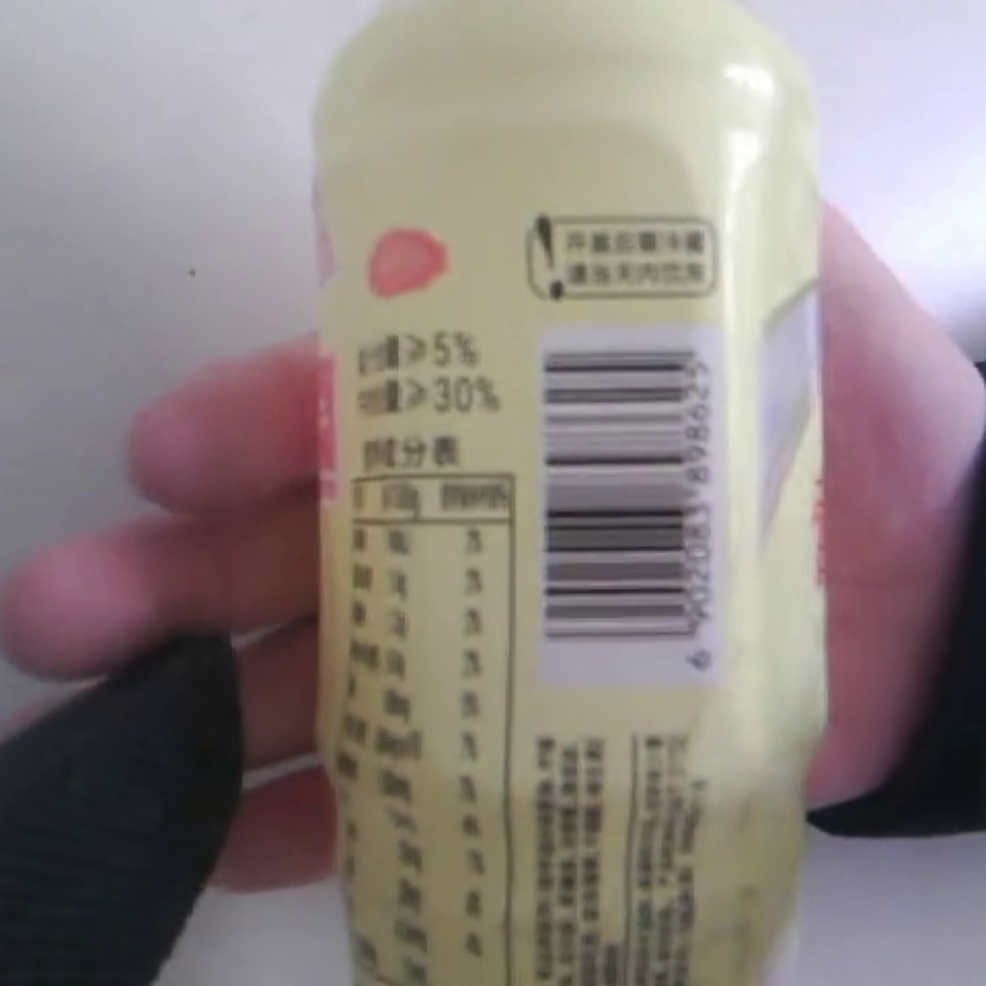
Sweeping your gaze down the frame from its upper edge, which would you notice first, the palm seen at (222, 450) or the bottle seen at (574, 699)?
the palm
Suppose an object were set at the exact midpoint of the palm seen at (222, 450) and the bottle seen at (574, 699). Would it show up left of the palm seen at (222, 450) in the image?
no
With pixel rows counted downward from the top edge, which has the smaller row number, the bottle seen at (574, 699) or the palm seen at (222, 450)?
the palm
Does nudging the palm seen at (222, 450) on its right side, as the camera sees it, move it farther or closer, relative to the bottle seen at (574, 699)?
farther
